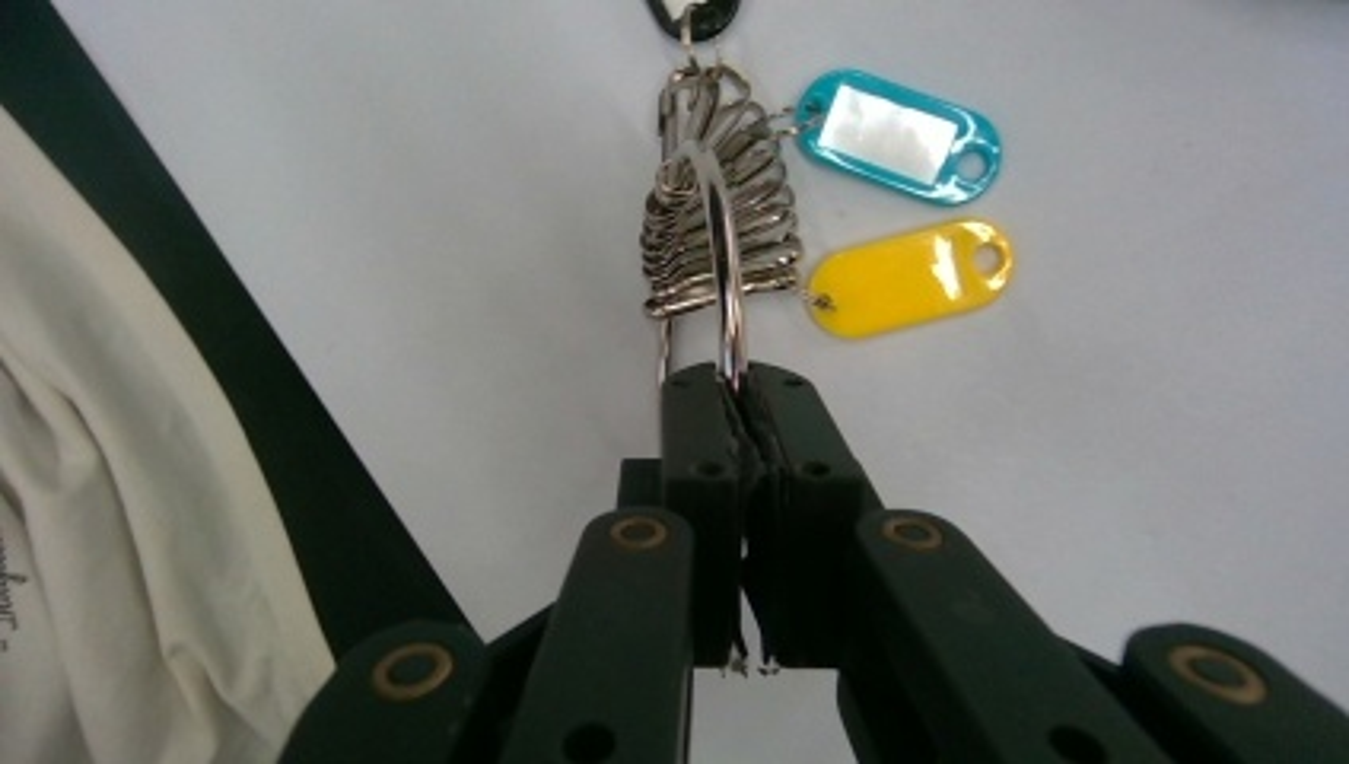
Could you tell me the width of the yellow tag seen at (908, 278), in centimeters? The span of the yellow tag seen at (908, 278) from edge to edge is 2.2 centimeters.
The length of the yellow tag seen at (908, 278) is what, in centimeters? The span of the yellow tag seen at (908, 278) along its longest direction is 4.7 centimeters.
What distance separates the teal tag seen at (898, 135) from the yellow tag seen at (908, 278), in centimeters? In the real scene, the teal tag seen at (898, 135) and the yellow tag seen at (908, 278) are separated by 3.3 centimeters, point to point.
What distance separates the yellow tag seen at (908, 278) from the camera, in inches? From the lens, the yellow tag seen at (908, 278) is about 6.5 inches away.
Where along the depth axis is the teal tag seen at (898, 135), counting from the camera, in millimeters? The z-distance from the camera to the teal tag seen at (898, 135) is 160 millimeters.
